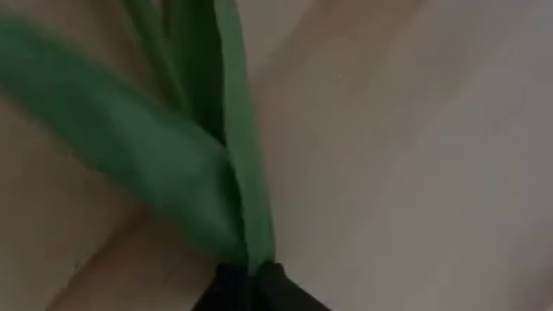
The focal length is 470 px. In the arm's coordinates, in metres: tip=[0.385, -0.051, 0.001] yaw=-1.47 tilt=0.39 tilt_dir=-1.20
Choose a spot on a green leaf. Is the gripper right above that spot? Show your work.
Green leaf: at (128, 136)
Going straight down, the gripper lands at: (246, 281)
Gap right in the picture ≈ -0.028 m
Gap up in the picture ≈ 0.036 m
Picture right, in the arm's axes = (cos(yaw), sin(yaw)) = (cos(-1.47), sin(-1.47)) = (0.101, -0.995)
Picture up, in the arm's axes = (-sin(yaw), cos(yaw)) = (0.995, 0.101)
Move = gap right × picture right + gap up × picture up = -0.028 × (0.101, -0.995) + 0.036 × (0.995, 0.101) = (0.033, 0.031) m
New position = tip + move = (0.385, -0.051) + (0.033, 0.031) = (0.418, -0.020) m
Distance to move = √(0.033² + 0.031²) = 0.045 m
Lined up (within 0.02 m)? 0.045 ≥ 0.02, so no
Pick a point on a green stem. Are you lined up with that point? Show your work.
Green stem: at (141, 7)
Going straight down, the gripper lands at: (246, 281)
Gap right in the picture ≈ -0.024 m
Gap up in the picture ≈ 0.060 m
Picture right, in the arm's axes = (cos(yaw), sin(yaw)) = (cos(-1.47), sin(-1.47)) = (0.101, -0.995)
Picture up, in the arm's axes = (-sin(yaw), cos(yaw)) = (0.995, 0.101)
Move = gap right × picture right + gap up × picture up = -0.024 × (0.101, -0.995) + 0.060 × (0.995, 0.101) = (0.057, 0.030) m
New position = tip + move = (0.385, -0.051) + (0.057, 0.030) = (0.442, -0.021) m
Distance to move = √(0.057² + 0.030²) = 0.064 m
Lined up (within 0.02 m)? 0.064 ≥ 0.02, so no
